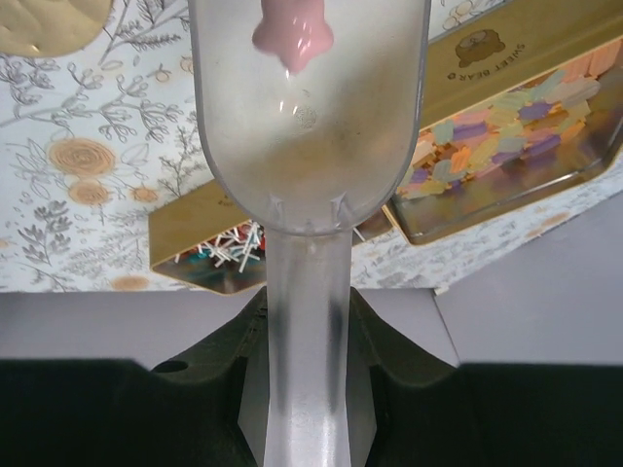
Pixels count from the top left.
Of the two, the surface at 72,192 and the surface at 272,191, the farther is the surface at 72,192.
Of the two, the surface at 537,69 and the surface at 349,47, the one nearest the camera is the surface at 349,47.
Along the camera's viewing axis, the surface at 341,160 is 10cm out.
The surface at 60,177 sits 27cm from the camera.
